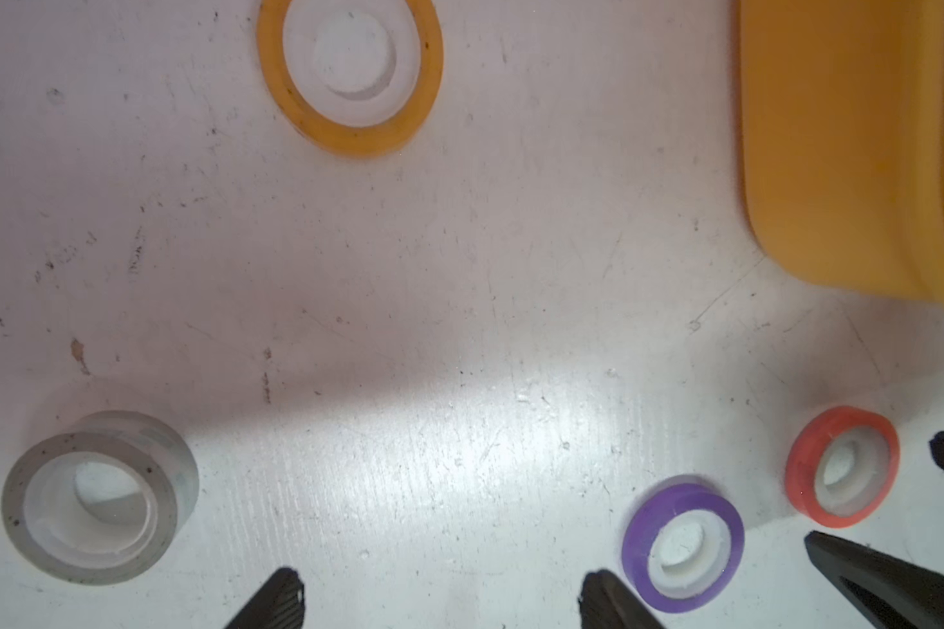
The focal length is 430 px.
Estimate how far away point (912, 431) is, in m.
0.201
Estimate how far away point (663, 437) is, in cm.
17.8
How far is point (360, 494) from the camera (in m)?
0.159
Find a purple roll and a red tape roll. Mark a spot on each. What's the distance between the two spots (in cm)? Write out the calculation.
Purple roll: pixel (684, 540), depth ≈ 19.0 cm
Red tape roll: pixel (847, 433), depth ≈ 18.4 cm
Offset across the image ≈ 8.0 cm
Depth offset = 19.0 − 18.4 = 0.6 cm
Distance = √(offset across the image² + depth offset²) = √(8.0² + 0.6²) = 8.0 cm
